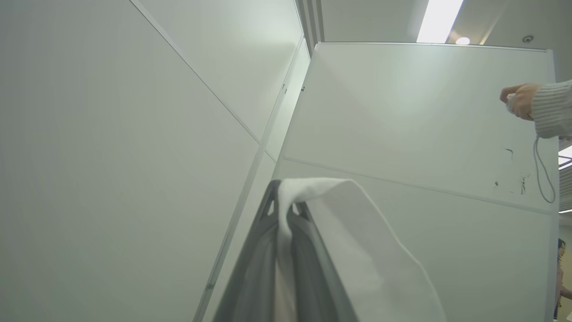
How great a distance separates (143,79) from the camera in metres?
0.439

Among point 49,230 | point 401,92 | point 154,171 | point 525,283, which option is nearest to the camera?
point 49,230

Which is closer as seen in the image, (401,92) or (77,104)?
(77,104)

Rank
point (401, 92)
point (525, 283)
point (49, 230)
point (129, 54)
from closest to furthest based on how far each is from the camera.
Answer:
point (49, 230)
point (129, 54)
point (525, 283)
point (401, 92)

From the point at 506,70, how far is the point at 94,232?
1.318 m

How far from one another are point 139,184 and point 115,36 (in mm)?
285

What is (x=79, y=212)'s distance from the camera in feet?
1.225

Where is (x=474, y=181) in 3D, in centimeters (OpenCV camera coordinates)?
(62.1, 3.6, 69.9)

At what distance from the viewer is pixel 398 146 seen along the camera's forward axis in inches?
31.28

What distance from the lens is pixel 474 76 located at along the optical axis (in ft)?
2.584

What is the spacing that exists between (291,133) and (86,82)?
0.640m

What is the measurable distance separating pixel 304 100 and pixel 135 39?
2.052 ft

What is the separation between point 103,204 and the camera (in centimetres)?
40.6

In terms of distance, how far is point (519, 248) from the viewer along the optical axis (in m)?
0.610

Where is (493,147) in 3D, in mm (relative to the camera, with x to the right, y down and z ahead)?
(694, -79, 706)

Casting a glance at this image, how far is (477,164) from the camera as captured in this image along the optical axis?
0.711 m

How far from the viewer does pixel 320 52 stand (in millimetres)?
972

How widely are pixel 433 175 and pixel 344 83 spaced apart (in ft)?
1.590

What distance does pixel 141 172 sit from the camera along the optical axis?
466mm

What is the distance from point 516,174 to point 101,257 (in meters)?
1.135

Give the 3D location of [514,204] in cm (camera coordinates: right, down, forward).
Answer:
(71.1, 10.4, 64.7)

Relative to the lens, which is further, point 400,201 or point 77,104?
point 400,201
